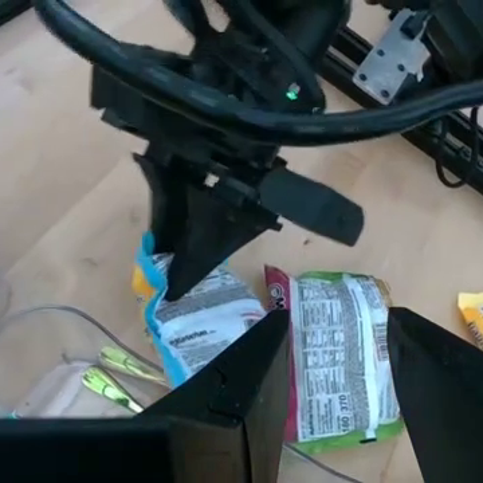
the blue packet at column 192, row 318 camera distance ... 25.1 cm
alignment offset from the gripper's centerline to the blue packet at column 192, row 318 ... left by 7.0 cm, down by 7.0 cm
